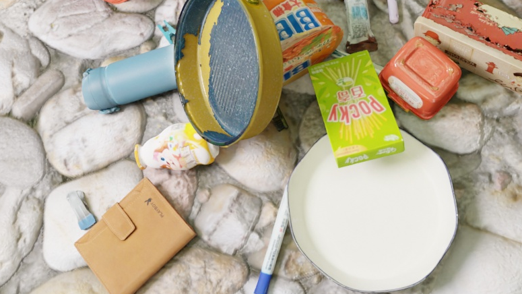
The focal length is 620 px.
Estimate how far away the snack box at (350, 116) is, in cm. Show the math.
Opposite edges: (341, 57), (372, 159)
Real span ≈ 13.6 cm
Apparent span = √((372 - 341)² + (159 - 57)²) = 107 px
Depth = focal length · real span / apparent span = 620 · 13.6 / 107 = 78.8 cm
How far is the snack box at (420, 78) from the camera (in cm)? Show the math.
Opposite edges: (394, 55), (447, 102)
Real span ≈ 9.1 cm
Apparent span = √((447 - 394)² + (102 - 55)²) = 71 px
Depth = focal length · real span / apparent span = 620 · 9.1 / 71 = 79.5 cm
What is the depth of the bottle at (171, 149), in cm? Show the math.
Opposite edges: (137, 165), (217, 146)
Real span ≈ 11.1 cm
Apparent span = √((217 - 137)² + (165 - 146)²) = 82 px
Depth = focal length · real span / apparent span = 620 · 11.1 / 82 = 83.9 cm
